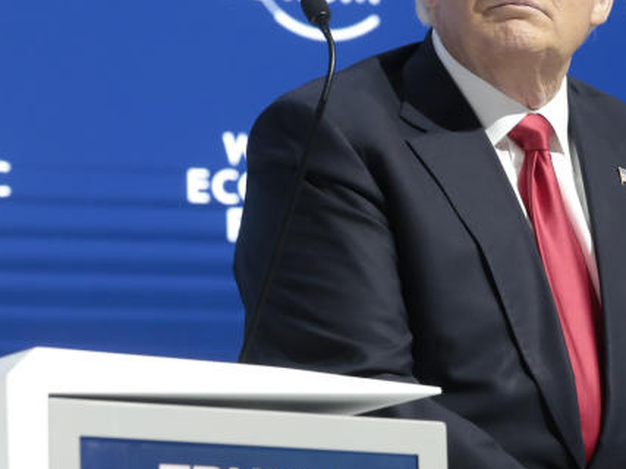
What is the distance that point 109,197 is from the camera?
267 inches

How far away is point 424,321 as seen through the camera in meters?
4.67

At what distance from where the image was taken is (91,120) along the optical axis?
679 cm

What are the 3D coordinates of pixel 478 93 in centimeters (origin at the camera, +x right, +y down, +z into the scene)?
(22, -19, 511)

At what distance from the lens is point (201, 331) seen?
6.83m

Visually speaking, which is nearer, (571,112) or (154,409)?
(154,409)

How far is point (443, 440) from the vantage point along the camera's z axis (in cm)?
329

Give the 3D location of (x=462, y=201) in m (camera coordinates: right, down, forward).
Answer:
(0.19, -0.04, 4.77)

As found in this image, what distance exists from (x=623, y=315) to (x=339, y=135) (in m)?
0.43

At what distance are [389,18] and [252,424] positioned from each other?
4.10m

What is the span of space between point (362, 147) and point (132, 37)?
214cm

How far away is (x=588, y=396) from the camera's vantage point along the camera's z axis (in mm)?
4794

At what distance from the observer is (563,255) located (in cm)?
492

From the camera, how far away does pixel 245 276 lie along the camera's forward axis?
4.87 meters

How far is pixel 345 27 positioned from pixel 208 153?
416 mm

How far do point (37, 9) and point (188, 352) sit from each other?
0.67 metres

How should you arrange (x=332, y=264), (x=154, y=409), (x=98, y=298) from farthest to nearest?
(x=98, y=298), (x=332, y=264), (x=154, y=409)

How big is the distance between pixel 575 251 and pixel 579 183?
0.70 feet

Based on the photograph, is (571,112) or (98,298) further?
(98,298)

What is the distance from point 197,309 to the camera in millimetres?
6848

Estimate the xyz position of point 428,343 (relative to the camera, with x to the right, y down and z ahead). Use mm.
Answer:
(143, 135, 4673)

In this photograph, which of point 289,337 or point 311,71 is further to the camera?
point 311,71

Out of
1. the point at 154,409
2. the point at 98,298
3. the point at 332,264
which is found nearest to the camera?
the point at 154,409
